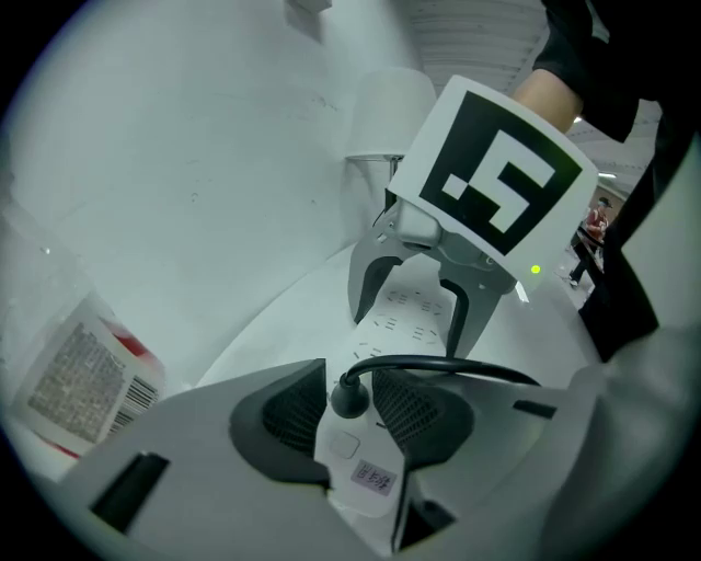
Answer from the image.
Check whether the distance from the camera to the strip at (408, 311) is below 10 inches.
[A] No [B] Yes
B
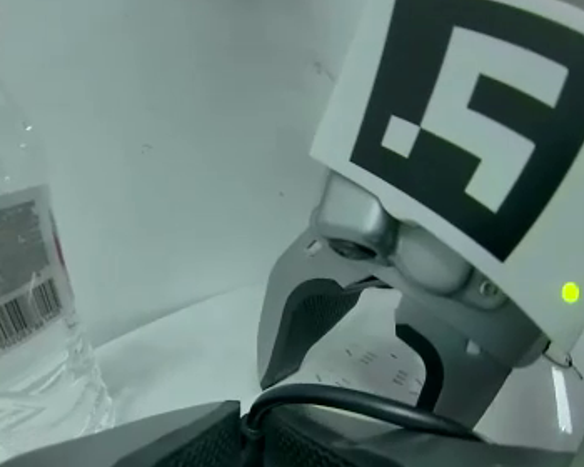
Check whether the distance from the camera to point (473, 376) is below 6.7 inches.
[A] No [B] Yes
B
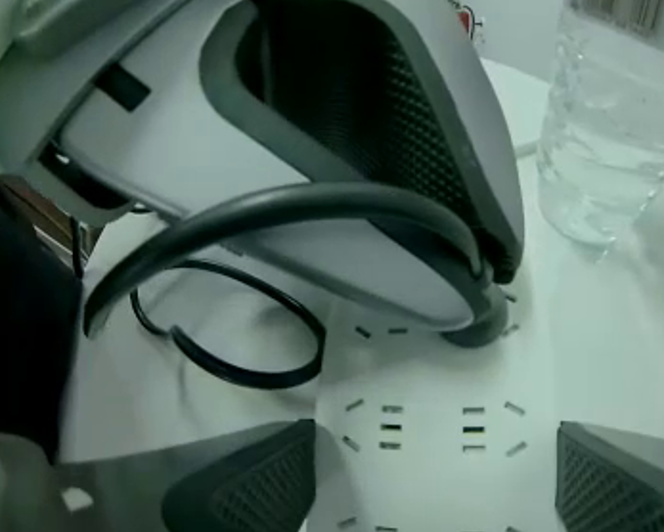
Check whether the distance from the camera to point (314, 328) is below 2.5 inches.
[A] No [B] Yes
A
